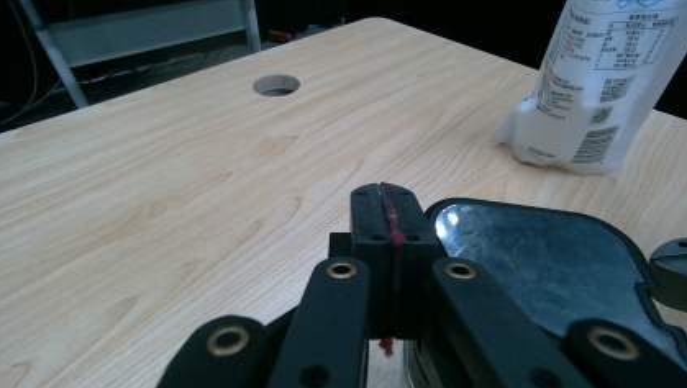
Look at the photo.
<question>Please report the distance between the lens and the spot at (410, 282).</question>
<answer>approx. 3.1 inches</answer>
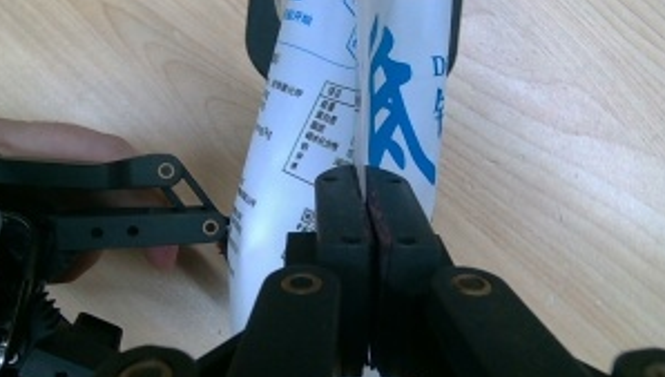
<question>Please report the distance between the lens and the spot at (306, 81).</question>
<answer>approx. 5.0 inches</answer>
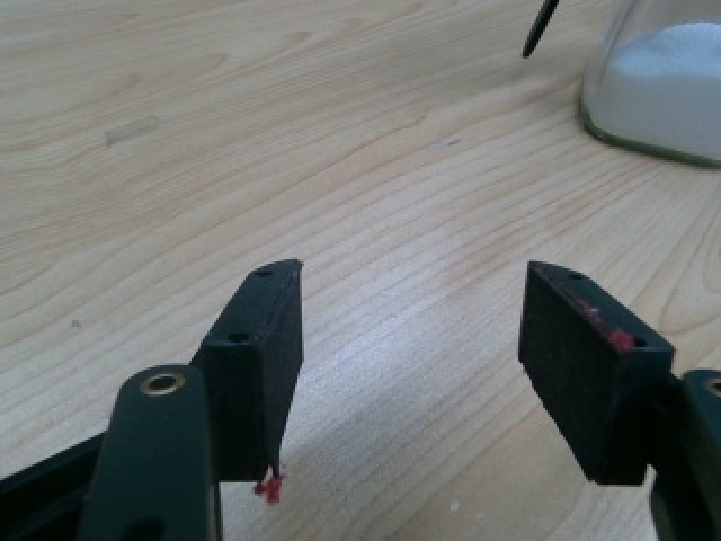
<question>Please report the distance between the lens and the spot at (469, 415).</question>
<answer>approx. 5.0 inches</answer>
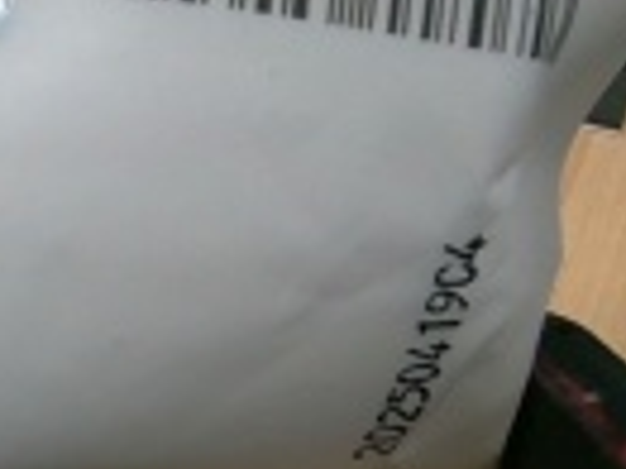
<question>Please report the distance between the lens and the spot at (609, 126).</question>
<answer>approx. 13.7 inches</answer>
